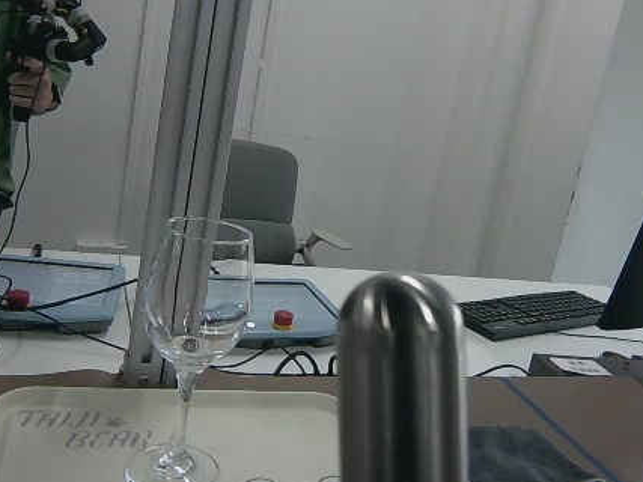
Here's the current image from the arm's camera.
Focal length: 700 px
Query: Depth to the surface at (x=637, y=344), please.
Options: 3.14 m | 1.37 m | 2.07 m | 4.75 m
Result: 1.37 m
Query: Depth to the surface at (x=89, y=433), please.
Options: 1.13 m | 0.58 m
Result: 0.58 m
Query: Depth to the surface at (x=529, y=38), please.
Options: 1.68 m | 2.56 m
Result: 2.56 m
